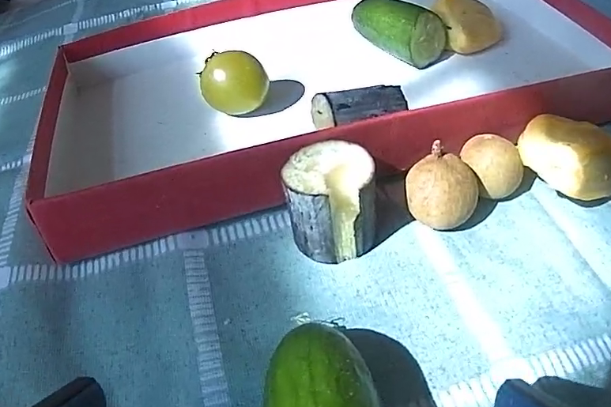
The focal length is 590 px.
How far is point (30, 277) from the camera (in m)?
0.233
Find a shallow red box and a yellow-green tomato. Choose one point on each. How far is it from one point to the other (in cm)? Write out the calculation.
Shallow red box: at (97, 192), depth ≈ 21.9 cm
Yellow-green tomato: at (233, 78), depth ≈ 28.8 cm
Offset across the image ≈ 7.7 cm
Depth offset = 28.8 - 21.9 = 6.9 cm
Straight-line distance = √(offset across the image² + depth offset²) = √(7.7² + 6.9²) = 10.3 cm
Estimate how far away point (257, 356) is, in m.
0.195
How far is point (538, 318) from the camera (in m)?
0.191
